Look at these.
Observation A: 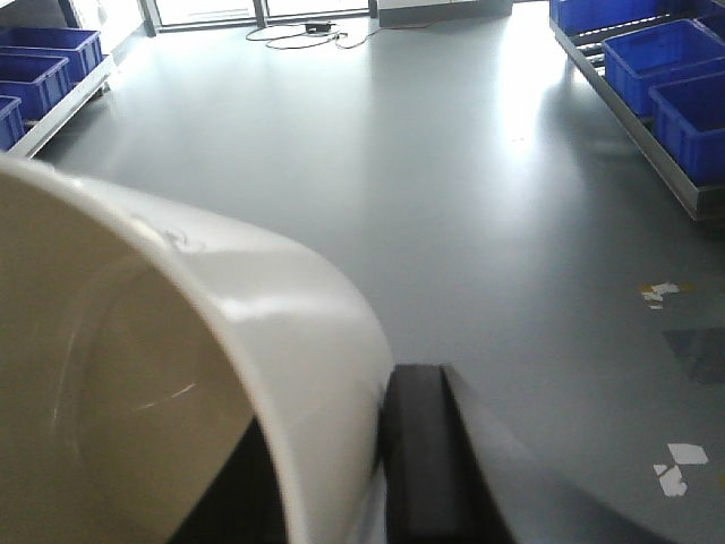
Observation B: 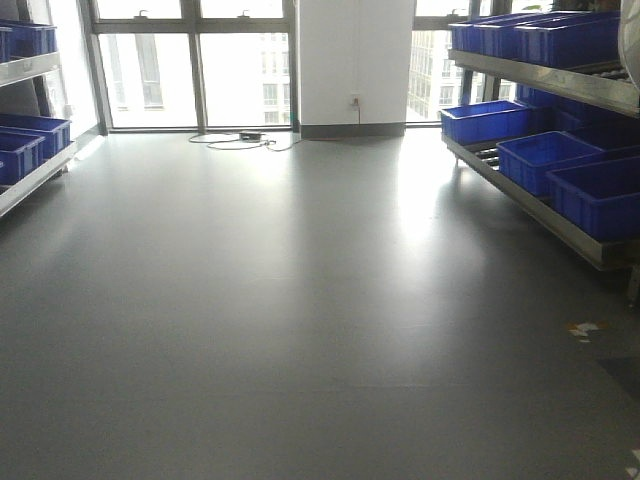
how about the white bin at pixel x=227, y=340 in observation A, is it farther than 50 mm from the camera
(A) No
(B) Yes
(B)

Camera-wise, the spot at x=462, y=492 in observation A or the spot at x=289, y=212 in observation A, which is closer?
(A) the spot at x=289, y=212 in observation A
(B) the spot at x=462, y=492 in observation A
(B)

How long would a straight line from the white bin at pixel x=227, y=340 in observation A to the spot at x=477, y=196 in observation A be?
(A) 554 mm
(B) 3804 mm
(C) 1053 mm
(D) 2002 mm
(D)

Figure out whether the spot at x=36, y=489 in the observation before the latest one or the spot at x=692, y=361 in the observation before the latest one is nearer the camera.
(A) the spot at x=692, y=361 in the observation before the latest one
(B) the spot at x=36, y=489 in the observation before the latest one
(B)

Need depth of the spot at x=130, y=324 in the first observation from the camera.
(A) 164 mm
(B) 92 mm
(A)

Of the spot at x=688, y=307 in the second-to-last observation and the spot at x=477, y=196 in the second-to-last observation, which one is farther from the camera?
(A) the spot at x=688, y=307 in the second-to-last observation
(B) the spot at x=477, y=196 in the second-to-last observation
(B)

